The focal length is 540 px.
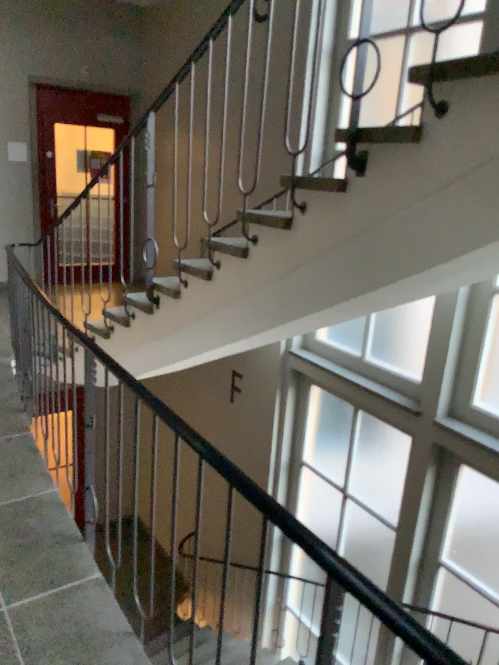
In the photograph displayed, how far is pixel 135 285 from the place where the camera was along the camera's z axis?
3367 mm

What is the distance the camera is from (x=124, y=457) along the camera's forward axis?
73.3 inches

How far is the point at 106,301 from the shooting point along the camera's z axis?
362 cm

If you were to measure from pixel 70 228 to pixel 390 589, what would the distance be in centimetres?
378

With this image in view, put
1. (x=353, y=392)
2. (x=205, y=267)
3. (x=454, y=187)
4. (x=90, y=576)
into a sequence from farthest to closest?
(x=353, y=392)
(x=205, y=267)
(x=90, y=576)
(x=454, y=187)

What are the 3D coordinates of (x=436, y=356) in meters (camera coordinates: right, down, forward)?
(1.34, 0.22, 3.86)

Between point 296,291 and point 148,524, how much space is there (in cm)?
118

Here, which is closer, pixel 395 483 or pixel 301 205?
pixel 301 205

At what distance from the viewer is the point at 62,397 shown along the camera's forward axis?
8.50ft

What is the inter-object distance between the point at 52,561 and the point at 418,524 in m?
2.93

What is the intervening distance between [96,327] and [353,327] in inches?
85.7

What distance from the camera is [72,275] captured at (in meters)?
4.03

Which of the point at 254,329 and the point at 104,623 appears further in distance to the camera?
the point at 254,329

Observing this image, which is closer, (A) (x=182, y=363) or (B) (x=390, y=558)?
(A) (x=182, y=363)

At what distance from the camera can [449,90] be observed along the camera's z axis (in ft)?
5.11

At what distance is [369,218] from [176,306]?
1483 mm

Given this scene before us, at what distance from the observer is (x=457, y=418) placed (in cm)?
390

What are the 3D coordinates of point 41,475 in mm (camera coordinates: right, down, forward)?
(-1071, 778, 2807)

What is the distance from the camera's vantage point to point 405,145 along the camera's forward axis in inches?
67.2

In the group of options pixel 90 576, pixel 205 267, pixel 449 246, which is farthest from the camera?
pixel 205 267

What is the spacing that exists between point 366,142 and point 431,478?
3.00 meters

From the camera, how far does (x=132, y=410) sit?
183cm

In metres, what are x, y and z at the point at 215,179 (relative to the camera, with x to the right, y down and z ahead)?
(-0.15, -0.68, 2.53)
